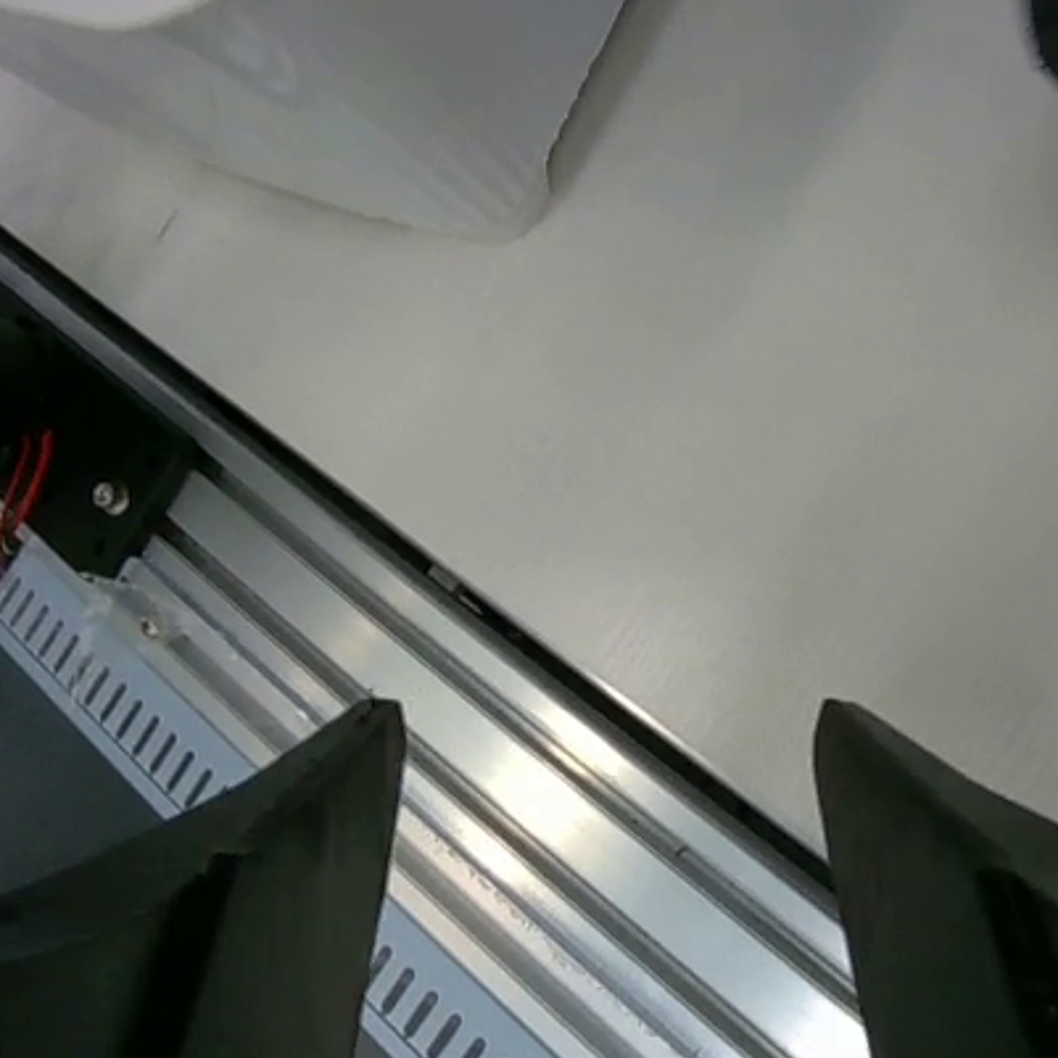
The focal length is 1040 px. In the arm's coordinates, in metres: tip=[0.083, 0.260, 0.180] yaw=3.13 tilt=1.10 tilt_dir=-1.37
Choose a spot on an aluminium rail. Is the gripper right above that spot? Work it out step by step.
Aluminium rail: at (558, 745)
Going straight down, the gripper lands at: (833, 756)
Gap right in the picture ≈ -0.087 m
Gap up in the picture ≈ 0.005 m
Picture right, in the arm's axes = (cos(yaw), sin(yaw)) = (cos(3.13), sin(3.13)) = (-1.000, 0.012)
Picture up, in the arm's axes = (-sin(yaw), cos(yaw)) = (-0.012, -1.000)
Move = gap right × picture right + gap up × picture up = -0.087 × (-1.000, 0.012) + 0.005 × (-0.012, -1.000) = (0.087, -0.006) m
New position = tip + move = (0.083, 0.260) + (0.087, -0.006) = (0.170, 0.254) m
Length of the move = √(0.087² + (-0.006)²) = 0.087 m
Lined up (within 0.02 m)? 0.087 ≥ 0.02, so no
